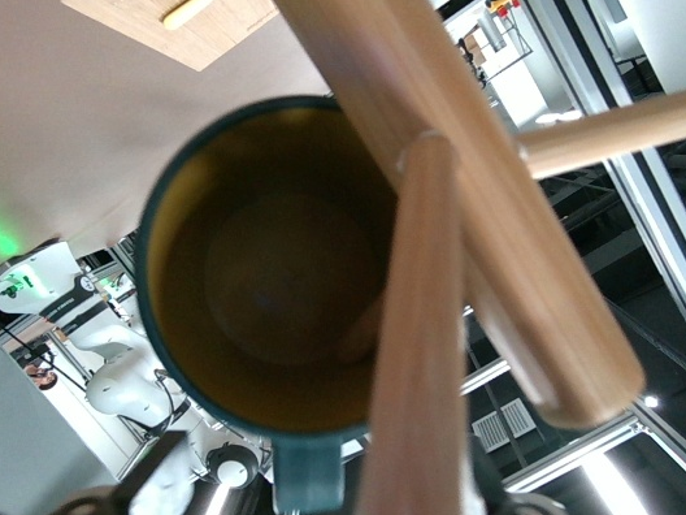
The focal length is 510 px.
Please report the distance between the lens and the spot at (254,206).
Approx. 15.1cm.
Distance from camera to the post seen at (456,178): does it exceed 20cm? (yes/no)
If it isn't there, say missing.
No.
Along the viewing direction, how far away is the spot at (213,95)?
Approx. 90.2cm.
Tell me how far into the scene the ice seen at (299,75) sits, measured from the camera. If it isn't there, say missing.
missing
